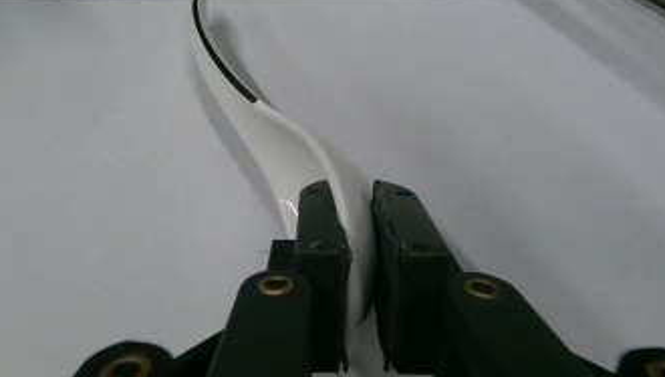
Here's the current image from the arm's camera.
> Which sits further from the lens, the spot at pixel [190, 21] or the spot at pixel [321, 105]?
The spot at pixel [190, 21] is more distant.
